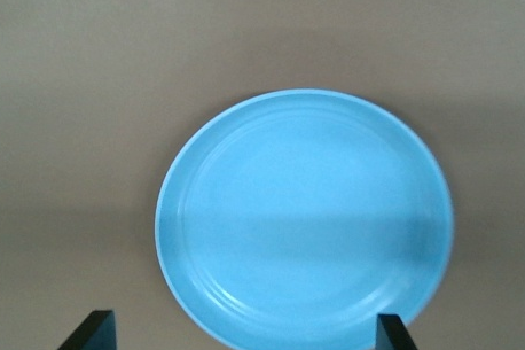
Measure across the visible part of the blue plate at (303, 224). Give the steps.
True size: about 20.0 cm
Edges: (184, 308), (422, 142)
Size in the image = sqrt((422 - 184)^2 + (308 - 142)^2) = 290 px
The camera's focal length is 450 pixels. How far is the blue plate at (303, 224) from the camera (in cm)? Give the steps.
Distance = focal length * true size / size in the image = 450 * 20.0 / 290 = 31.0 cm
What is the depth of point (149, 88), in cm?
29.7
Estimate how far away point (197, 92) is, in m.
0.297
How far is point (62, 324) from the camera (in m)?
0.342
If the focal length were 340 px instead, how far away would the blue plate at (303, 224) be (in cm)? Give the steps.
Distance = focal length * true size / size in the image = 340 * 20.0 / 290 = 23.4 cm
